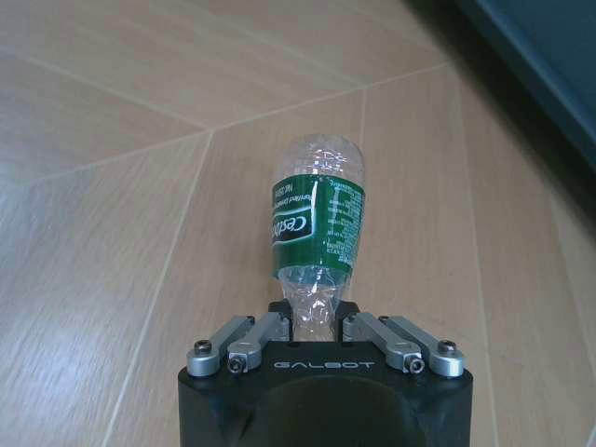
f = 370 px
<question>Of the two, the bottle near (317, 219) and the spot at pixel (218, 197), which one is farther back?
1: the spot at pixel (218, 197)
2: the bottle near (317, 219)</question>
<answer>1</answer>
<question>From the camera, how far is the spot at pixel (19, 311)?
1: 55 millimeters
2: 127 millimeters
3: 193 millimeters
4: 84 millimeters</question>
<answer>3</answer>
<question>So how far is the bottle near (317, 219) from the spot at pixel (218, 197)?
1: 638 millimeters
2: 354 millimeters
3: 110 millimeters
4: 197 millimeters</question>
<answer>3</answer>
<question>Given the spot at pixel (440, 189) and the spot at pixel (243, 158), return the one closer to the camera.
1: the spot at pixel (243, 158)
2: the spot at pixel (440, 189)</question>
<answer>1</answer>
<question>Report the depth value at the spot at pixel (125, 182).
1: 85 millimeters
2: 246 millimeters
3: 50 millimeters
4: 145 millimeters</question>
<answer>2</answer>
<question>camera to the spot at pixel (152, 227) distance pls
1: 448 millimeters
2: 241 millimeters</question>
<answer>2</answer>
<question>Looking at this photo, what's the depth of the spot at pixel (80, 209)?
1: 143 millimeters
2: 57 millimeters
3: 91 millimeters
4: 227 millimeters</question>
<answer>4</answer>
